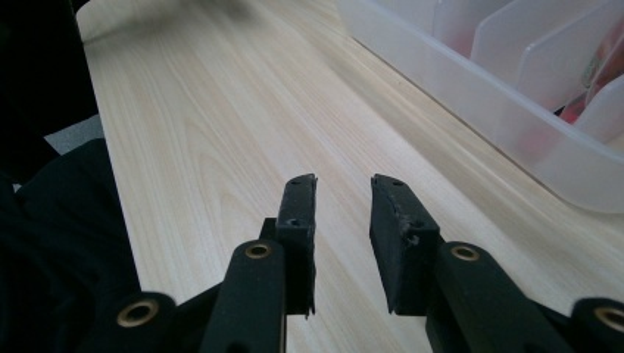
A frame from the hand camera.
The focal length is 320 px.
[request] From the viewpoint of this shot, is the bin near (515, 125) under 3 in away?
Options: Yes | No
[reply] No
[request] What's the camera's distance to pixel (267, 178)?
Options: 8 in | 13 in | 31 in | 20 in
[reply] 8 in
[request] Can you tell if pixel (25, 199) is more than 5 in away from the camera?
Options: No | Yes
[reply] Yes
